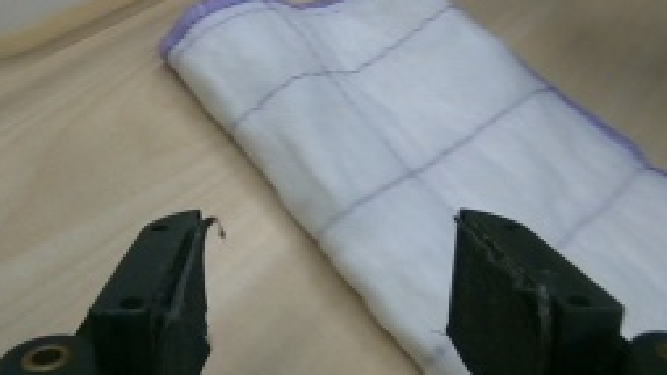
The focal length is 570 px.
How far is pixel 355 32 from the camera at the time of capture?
9.17 inches

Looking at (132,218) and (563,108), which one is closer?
(132,218)

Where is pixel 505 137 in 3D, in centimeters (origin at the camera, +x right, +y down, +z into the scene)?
(6.3, -1.8, 21.8)

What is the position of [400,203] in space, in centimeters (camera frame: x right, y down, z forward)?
(2.1, 0.5, 18.4)

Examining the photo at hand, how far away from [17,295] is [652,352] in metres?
0.135

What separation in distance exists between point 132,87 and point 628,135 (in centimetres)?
19.5

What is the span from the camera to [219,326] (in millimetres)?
146

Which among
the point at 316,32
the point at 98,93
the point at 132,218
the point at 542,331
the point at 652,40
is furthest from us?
the point at 652,40

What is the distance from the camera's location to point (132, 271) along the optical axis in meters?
0.074

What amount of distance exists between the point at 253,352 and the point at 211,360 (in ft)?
0.036

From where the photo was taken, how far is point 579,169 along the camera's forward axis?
21.9cm

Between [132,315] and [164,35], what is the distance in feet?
0.542

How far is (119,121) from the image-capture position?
0.178m

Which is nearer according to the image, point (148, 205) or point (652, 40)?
point (148, 205)

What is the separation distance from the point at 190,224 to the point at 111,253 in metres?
0.072

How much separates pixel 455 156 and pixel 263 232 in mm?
78

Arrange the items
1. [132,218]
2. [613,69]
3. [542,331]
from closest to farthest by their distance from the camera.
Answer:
1. [542,331]
2. [132,218]
3. [613,69]

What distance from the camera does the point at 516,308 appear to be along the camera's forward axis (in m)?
0.077

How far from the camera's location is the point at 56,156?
164 millimetres

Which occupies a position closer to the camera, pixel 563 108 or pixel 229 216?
pixel 229 216

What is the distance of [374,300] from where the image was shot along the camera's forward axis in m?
0.161

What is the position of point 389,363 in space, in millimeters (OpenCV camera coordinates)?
(15, 47, 152)

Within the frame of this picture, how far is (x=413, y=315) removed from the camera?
160 mm
